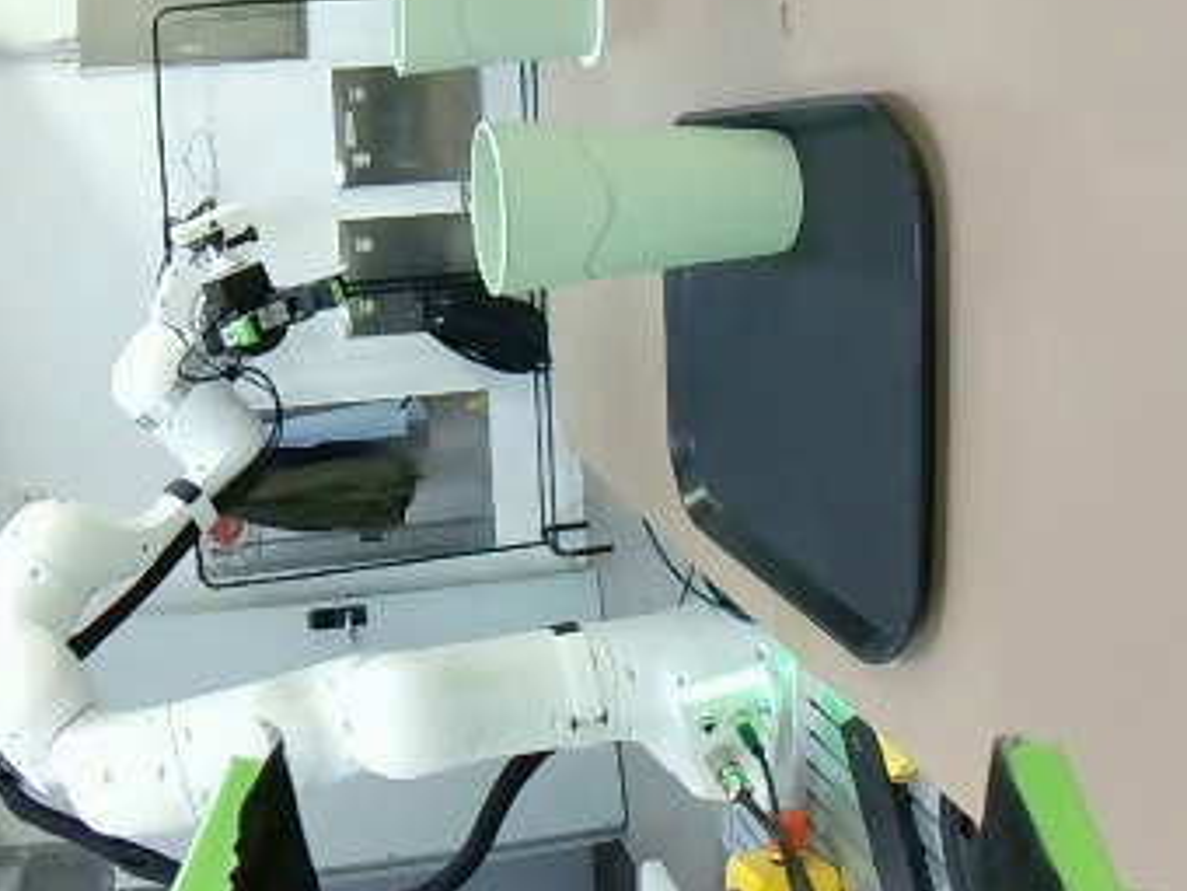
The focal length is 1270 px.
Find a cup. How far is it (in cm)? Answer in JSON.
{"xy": [577, 207], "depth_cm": 58.9}
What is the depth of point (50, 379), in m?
4.047
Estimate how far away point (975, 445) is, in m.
0.500
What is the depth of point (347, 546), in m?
4.456
